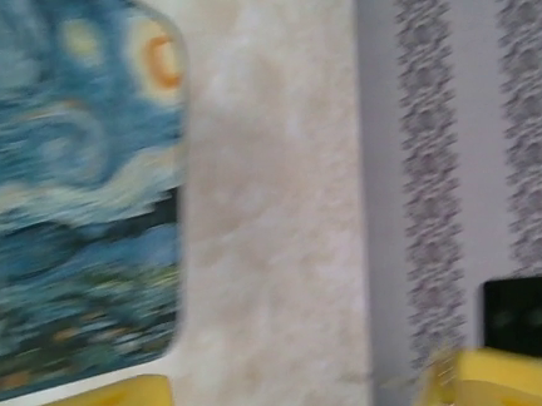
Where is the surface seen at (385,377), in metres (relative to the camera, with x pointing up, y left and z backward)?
(-0.241, -0.158, -0.661)

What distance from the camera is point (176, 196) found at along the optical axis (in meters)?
0.194

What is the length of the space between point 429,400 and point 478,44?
59.3 cm

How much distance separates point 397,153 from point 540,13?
24.7 centimetres

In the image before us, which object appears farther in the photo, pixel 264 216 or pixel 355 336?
pixel 355 336

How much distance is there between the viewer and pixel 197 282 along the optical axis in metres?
0.320

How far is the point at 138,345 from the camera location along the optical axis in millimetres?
171

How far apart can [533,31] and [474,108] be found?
0.115m

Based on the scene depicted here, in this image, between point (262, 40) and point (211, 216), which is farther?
point (262, 40)

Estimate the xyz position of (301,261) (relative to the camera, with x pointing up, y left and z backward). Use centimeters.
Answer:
(-5.4, -2.9, -45.5)

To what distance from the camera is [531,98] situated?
59.7cm

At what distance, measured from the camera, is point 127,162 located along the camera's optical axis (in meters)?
0.173

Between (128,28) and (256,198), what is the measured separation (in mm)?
225

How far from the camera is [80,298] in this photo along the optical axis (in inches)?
5.99

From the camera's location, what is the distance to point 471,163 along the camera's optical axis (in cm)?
62.8

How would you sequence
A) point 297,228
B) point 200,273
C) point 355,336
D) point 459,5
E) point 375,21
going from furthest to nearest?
point 375,21
point 459,5
point 355,336
point 297,228
point 200,273

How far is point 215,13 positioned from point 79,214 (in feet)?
0.819

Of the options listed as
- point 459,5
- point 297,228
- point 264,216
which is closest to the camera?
point 264,216

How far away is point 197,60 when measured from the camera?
338 mm

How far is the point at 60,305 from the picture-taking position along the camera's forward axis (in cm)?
14.6

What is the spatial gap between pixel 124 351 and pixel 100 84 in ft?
0.288

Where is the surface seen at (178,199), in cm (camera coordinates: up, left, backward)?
(0.1, 3.5, -19.4)

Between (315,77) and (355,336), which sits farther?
(355,336)
